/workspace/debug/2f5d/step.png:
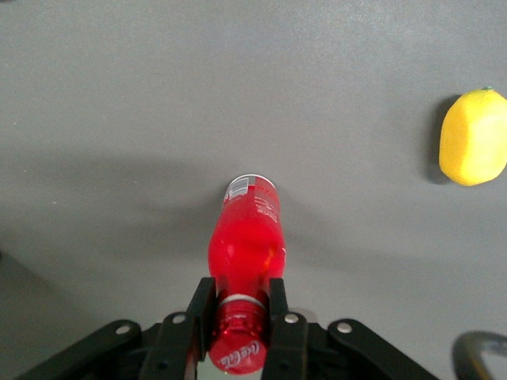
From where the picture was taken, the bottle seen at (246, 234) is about 184 mm away.
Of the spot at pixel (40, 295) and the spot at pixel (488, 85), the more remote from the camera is the spot at pixel (40, 295).
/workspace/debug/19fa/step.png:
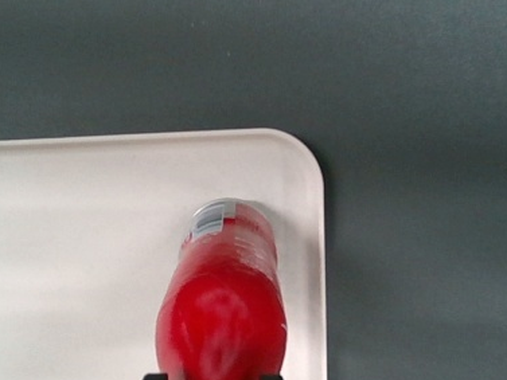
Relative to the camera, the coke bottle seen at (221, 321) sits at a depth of 168 mm.
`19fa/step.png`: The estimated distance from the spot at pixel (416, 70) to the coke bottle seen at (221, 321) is 201 mm.
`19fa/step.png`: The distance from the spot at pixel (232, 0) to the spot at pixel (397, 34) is 96 mm.
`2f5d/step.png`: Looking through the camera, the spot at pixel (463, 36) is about 260 mm away.
